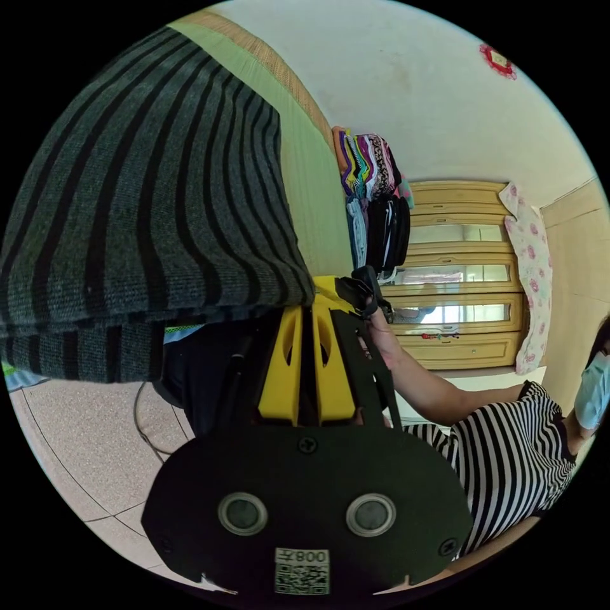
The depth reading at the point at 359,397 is 0.07 meters.
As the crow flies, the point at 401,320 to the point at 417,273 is 0.49 meters.
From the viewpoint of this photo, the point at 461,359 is 1.40 meters away.
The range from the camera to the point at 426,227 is 1.37 meters.
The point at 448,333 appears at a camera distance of 1.44 meters.
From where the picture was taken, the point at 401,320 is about 1.65 meters away.
